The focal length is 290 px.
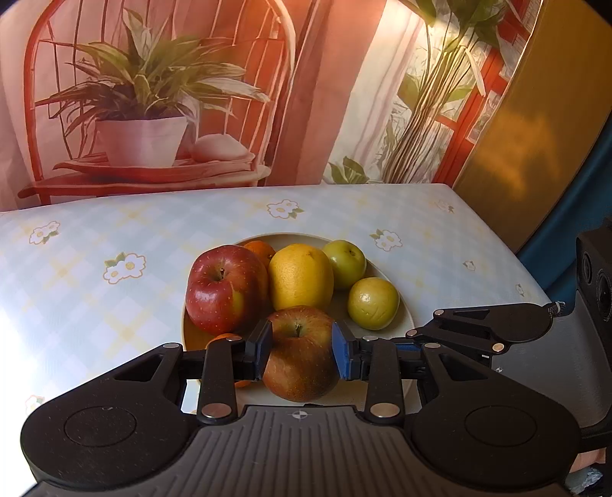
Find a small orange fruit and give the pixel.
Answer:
[221, 336]

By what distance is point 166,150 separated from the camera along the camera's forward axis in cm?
37.6

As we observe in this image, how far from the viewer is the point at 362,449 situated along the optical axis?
1.81 inches

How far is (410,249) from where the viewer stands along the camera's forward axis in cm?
36.2

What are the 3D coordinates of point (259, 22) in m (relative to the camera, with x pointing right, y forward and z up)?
(-0.054, 0.276, 0.308)

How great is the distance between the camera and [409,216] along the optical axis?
16.49 inches

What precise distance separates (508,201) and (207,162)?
2.465 ft

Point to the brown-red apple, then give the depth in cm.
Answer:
(300, 356), 15.4 cm

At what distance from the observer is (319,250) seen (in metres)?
0.23

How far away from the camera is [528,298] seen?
36.0 cm

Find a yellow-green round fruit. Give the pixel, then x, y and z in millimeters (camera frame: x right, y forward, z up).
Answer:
[373, 302], at (61, 233, -37)

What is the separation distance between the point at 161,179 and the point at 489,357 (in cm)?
46.5

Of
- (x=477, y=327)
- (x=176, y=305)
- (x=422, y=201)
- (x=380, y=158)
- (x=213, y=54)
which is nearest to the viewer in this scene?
(x=477, y=327)

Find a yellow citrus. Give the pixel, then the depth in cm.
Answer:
[300, 277], 21.3 cm

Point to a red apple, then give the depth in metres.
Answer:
[224, 289], 0.186 metres

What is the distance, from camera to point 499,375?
6.2 centimetres

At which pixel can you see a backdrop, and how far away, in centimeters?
(153, 115), 32.7 centimeters

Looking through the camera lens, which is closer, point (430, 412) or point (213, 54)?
point (430, 412)

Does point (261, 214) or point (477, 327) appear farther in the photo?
point (261, 214)

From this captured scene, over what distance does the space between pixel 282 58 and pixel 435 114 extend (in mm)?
339

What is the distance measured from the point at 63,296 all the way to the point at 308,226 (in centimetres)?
28.5

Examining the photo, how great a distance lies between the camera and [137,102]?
0.997 feet

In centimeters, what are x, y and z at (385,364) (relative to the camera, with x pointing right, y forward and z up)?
(2.7, 8.5, -3.4)
